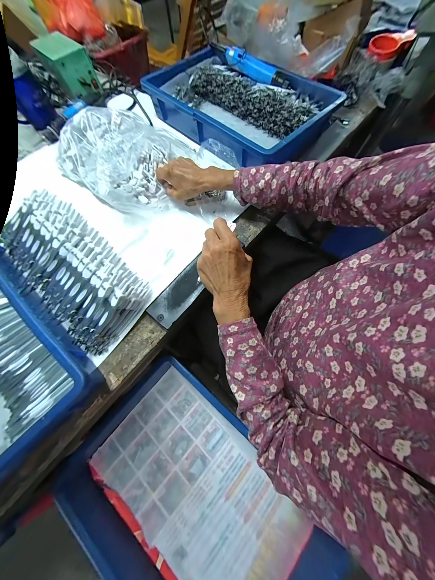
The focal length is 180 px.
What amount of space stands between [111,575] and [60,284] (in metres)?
0.460

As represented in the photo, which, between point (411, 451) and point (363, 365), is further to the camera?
point (363, 365)

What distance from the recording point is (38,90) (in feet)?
1.733

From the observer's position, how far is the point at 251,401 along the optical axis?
226 mm

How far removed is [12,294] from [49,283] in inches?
2.30

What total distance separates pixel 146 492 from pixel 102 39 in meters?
1.469

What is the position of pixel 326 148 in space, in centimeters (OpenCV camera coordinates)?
(29.5, -38.2, 49.8)

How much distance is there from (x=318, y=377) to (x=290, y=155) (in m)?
0.473

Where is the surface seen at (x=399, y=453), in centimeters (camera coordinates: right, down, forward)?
(12.1, 10.9, 12.3)

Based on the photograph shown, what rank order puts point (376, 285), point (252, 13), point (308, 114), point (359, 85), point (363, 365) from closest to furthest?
1. point (363, 365)
2. point (376, 285)
3. point (308, 114)
4. point (359, 85)
5. point (252, 13)

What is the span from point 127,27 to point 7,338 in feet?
4.138

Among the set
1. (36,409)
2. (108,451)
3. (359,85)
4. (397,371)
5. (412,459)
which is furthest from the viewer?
(359,85)

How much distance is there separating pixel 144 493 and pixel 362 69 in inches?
47.80

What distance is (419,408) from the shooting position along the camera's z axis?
0.137 m

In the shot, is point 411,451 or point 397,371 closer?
point 411,451

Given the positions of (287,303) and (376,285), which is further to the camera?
(287,303)

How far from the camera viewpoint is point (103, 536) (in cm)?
31.2

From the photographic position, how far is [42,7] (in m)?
0.708

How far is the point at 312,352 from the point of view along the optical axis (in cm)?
23.6

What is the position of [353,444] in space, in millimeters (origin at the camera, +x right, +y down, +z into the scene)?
(119, 135, 162)

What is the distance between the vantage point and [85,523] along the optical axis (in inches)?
12.24

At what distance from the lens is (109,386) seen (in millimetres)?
282

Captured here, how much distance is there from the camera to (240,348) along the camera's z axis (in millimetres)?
235
